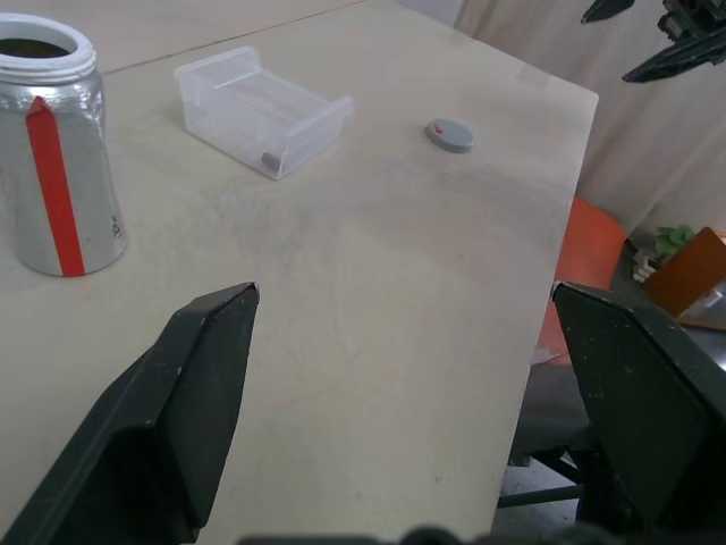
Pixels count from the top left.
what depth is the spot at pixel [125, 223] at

26.3 cm

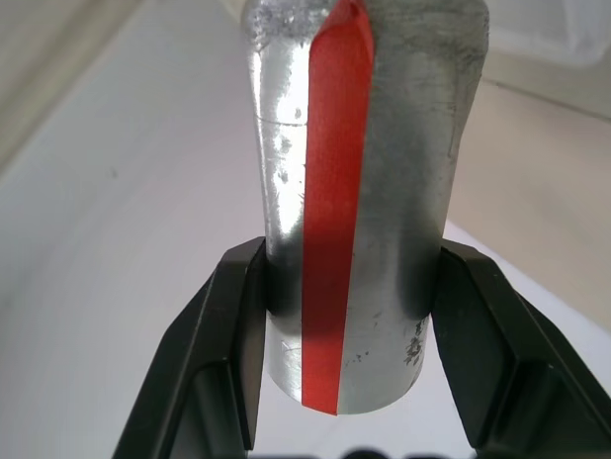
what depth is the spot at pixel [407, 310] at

8.5 cm

